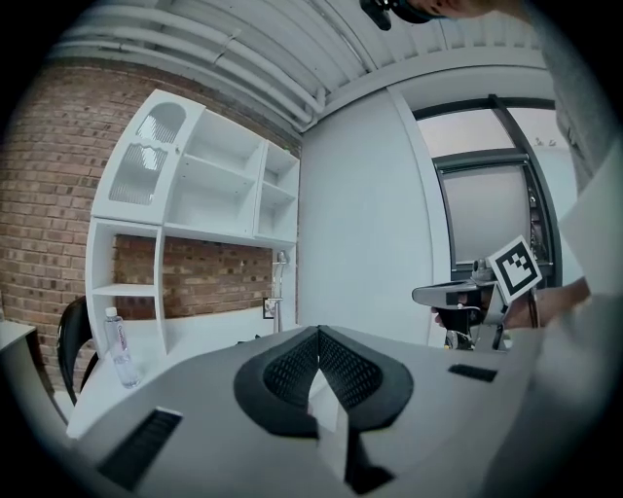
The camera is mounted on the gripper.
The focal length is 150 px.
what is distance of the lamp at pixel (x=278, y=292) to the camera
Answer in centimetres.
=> Roughly 98.9 centimetres.
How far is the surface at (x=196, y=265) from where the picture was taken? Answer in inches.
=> Depth: 28.3 inches.
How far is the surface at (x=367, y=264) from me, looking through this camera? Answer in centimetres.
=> Looks like 94.2 centimetres.
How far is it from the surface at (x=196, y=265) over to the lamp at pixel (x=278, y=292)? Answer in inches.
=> My estimate is 21.9 inches.
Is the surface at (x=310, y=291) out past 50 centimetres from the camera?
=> yes
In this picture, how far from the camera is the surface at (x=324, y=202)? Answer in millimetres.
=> 1214 millimetres, roughly.
